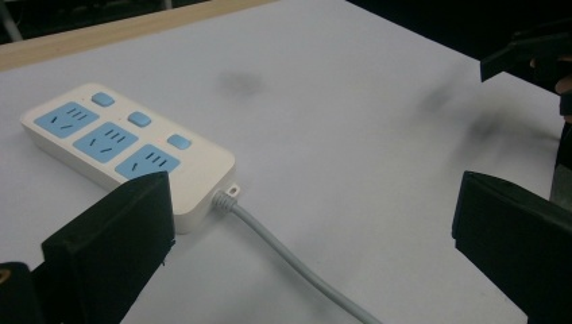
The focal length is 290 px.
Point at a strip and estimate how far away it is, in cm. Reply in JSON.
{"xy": [127, 153], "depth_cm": 22.2}
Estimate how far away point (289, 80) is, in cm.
37.7
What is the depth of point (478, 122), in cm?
38.8
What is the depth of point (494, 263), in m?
0.073
